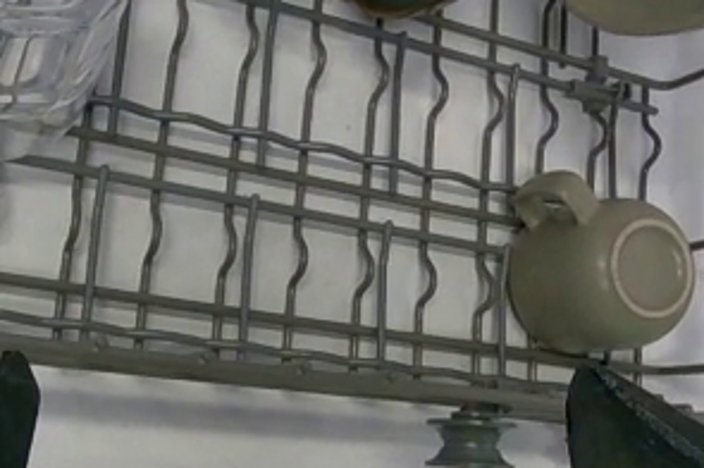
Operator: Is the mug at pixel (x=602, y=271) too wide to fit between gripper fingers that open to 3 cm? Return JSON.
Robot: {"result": true}
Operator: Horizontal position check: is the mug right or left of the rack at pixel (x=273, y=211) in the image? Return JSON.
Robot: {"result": "right"}
